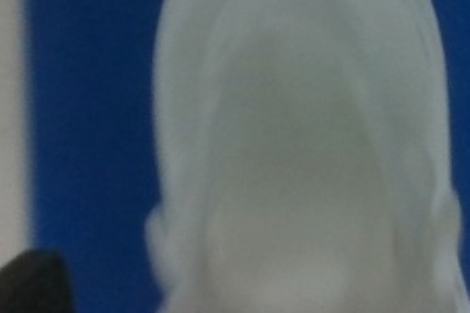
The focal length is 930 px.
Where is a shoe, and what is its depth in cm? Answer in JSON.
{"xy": [306, 190], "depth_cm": 15.8}
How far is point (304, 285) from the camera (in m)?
0.160
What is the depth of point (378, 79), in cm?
15.8
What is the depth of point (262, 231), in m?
0.160
